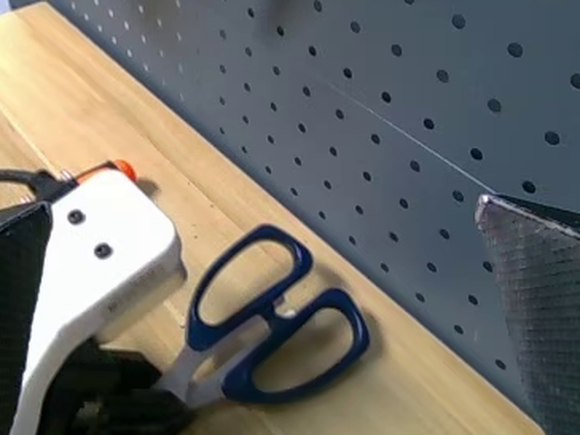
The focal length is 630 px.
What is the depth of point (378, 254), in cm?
34.9
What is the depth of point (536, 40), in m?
0.220
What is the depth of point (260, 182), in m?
0.421
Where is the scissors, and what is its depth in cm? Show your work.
Pixel: (207, 340)
Opposite edges: (198, 286), (306, 394)
Size in the image = sqrt((306 - 198)^2 + (394 - 286)^2) = 153 px
Actual size: about 8.0 cm
Depth = focal length * actual size / size in the image = 630 * 8.0 / 153 = 32.9 cm
